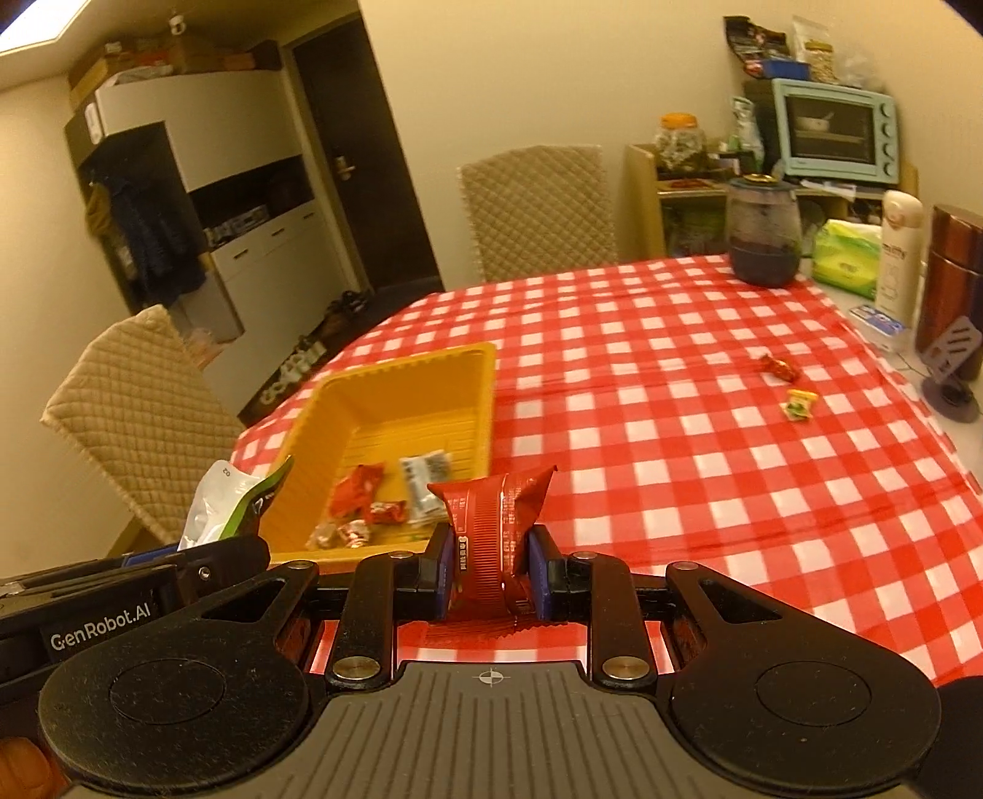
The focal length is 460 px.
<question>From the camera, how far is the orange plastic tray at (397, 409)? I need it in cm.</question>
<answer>Around 52.1 cm.</answer>
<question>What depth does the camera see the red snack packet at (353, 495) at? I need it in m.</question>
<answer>Around 0.409 m.</answer>
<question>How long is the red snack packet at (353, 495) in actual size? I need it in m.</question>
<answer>Roughly 0.056 m at its longest.</answer>
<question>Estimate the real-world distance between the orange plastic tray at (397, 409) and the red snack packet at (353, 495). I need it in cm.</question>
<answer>That's roughly 14.1 cm.</answer>
